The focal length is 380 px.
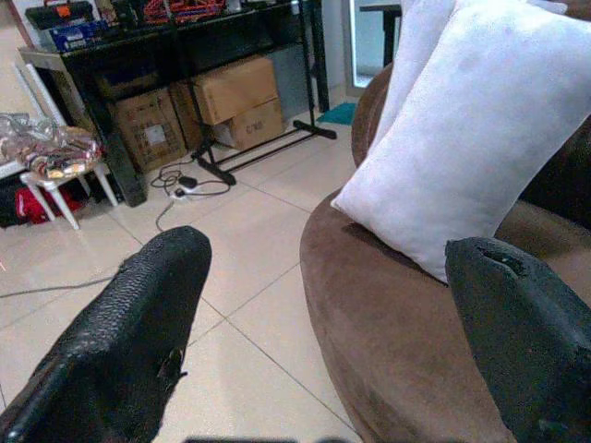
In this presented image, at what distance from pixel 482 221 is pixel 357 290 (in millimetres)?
223

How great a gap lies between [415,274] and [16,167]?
6.253 feet

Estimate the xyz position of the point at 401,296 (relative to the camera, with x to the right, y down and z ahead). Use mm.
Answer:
(160, 123, 599)

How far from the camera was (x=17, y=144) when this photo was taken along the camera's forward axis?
157.6cm

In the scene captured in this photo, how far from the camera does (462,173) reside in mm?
548

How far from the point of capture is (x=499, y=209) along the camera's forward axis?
1.835 ft

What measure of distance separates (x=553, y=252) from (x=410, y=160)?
12.51 inches

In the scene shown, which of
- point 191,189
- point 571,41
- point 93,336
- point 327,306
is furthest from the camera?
point 191,189

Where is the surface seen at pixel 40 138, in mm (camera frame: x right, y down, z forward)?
(-1059, -327, 1510)

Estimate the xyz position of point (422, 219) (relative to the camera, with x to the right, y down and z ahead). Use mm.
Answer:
(187, -1, 578)

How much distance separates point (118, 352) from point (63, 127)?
1.91m

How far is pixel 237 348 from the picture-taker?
3.489 ft

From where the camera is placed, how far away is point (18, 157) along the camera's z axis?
159.3 centimetres

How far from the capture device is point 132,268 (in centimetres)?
7.4

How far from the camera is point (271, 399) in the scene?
3.027ft

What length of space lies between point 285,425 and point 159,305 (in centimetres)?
92.1

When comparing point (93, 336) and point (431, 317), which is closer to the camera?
point (93, 336)

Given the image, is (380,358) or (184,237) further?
(380,358)

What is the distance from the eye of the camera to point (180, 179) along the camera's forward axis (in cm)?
181.4

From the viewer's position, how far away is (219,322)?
115.0cm

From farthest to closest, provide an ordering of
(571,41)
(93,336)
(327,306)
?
(327,306), (571,41), (93,336)

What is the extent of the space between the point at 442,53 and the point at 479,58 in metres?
0.06

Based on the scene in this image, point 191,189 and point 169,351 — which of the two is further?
point 191,189
